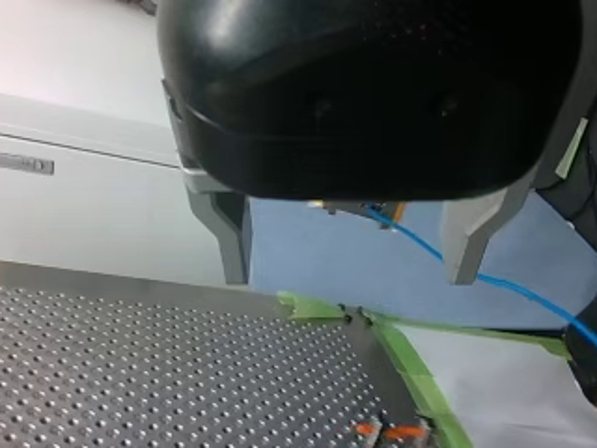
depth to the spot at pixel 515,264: 980 mm.
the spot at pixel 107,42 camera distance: 1233 mm.
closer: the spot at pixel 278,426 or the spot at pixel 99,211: The spot at pixel 278,426.
